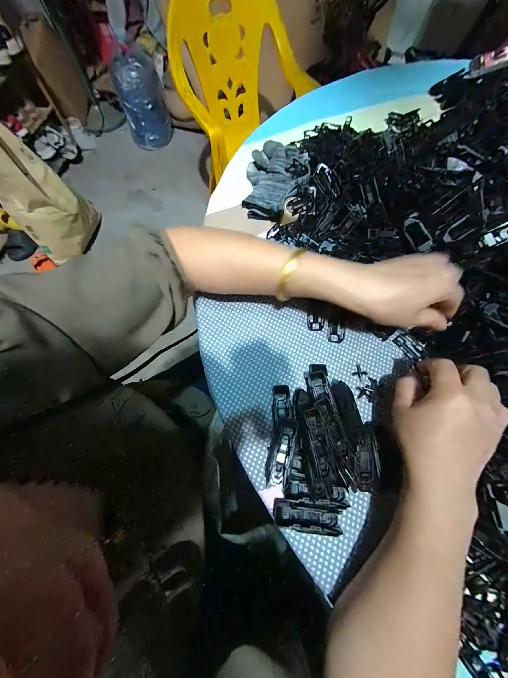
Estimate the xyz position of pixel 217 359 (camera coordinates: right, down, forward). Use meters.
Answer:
(-0.047, 0.026, 0.287)

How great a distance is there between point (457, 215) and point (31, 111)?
2359mm

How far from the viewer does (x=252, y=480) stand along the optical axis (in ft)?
0.801

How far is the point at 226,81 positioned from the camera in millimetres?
1029

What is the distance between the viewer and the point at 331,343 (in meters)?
0.294

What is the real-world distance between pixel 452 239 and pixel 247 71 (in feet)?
4.406

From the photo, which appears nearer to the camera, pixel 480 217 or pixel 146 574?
pixel 146 574

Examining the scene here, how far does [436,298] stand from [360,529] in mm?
238

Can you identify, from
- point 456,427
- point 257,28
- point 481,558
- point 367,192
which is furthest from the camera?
point 257,28

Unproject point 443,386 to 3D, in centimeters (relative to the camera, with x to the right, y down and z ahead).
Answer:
(16.6, 4.1, 19.7)

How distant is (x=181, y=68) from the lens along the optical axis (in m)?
0.905

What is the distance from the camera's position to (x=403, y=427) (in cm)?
20.5

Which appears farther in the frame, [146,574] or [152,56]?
[152,56]

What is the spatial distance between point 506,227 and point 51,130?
7.898 ft

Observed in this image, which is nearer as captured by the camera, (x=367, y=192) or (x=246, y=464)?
(x=246, y=464)

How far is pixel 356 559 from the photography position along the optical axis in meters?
0.217

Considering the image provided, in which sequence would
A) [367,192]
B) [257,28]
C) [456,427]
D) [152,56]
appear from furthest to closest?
1. [152,56]
2. [257,28]
3. [367,192]
4. [456,427]

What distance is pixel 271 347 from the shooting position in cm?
29.2

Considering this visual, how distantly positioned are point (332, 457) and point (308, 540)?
87mm

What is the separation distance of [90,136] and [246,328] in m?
2.545

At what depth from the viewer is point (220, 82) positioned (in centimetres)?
102.7

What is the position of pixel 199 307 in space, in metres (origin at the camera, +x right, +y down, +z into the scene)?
(-0.075, -0.044, 0.312)

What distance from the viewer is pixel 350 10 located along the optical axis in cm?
137.4
